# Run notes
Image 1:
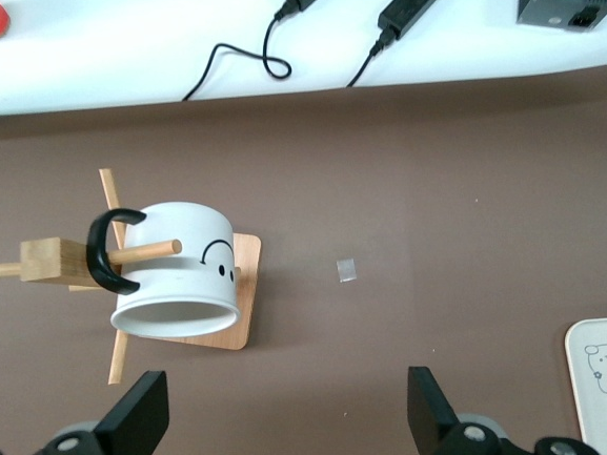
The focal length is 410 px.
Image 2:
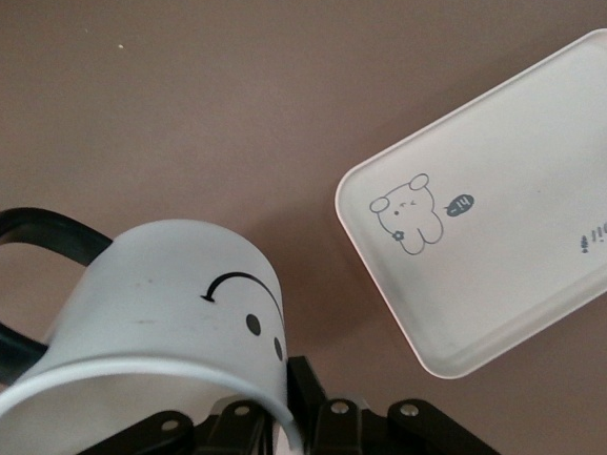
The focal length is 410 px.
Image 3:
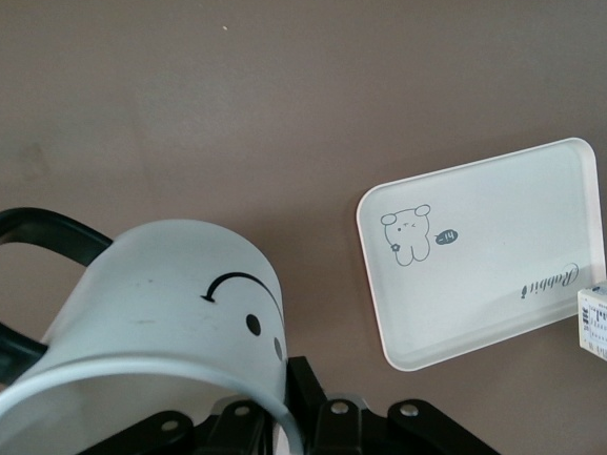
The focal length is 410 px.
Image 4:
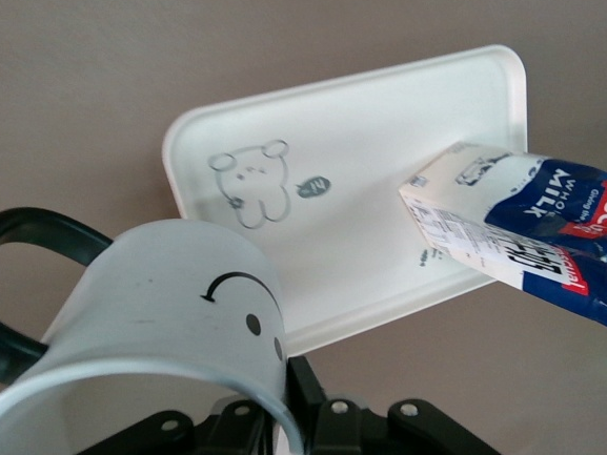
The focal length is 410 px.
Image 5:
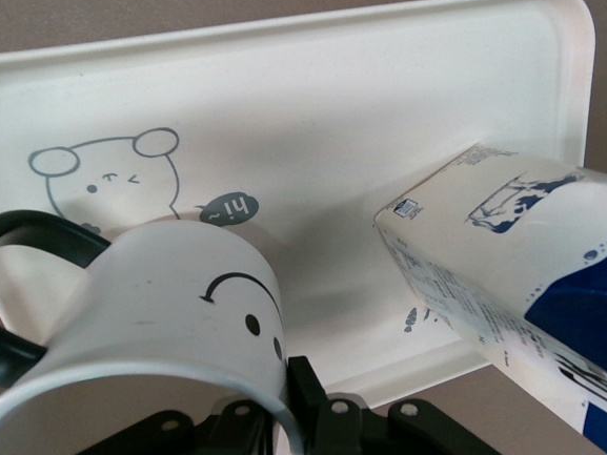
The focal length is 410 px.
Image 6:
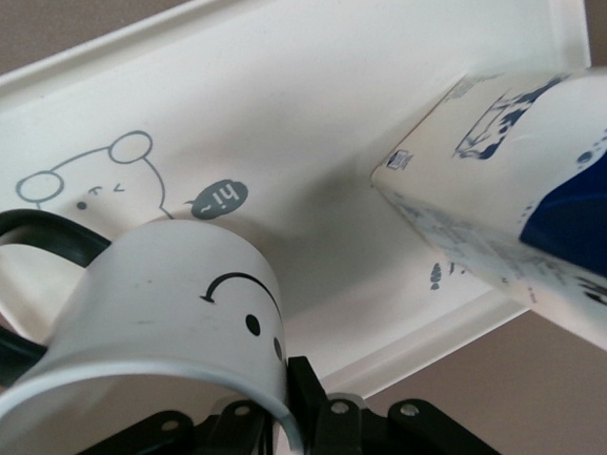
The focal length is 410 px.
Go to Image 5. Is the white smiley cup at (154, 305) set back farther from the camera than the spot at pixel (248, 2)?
No.
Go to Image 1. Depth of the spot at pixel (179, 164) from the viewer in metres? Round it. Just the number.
0.62
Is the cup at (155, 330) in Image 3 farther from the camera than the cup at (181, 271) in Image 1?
No.
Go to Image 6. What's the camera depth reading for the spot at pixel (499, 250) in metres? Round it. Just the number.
0.14
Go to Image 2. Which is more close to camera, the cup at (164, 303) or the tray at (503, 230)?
cup
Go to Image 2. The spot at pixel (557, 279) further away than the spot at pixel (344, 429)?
Yes.
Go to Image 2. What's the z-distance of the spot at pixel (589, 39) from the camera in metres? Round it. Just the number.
0.35
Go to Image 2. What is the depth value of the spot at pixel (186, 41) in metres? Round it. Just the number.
0.34
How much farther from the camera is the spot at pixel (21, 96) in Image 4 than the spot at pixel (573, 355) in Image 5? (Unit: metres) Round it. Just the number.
0.14
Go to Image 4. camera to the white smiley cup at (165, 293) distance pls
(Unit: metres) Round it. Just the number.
0.13
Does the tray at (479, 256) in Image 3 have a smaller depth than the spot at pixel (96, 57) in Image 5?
No.
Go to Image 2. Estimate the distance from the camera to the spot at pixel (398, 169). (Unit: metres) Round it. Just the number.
0.36
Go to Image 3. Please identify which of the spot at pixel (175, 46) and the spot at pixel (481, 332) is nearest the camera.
spot at pixel (175, 46)
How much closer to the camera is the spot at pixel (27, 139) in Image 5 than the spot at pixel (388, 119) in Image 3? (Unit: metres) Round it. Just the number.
0.26
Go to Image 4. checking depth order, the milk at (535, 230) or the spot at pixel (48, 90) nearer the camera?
milk at (535, 230)
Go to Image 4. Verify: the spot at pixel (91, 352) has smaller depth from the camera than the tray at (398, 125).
Yes.
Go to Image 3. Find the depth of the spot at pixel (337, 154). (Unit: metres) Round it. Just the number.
0.42
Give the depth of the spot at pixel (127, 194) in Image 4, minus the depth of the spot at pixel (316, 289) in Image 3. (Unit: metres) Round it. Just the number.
-0.15
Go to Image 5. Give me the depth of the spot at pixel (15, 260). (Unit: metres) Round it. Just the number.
0.18
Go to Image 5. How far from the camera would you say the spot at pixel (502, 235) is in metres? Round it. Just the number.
0.15
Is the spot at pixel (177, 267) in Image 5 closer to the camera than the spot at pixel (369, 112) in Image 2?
Yes.
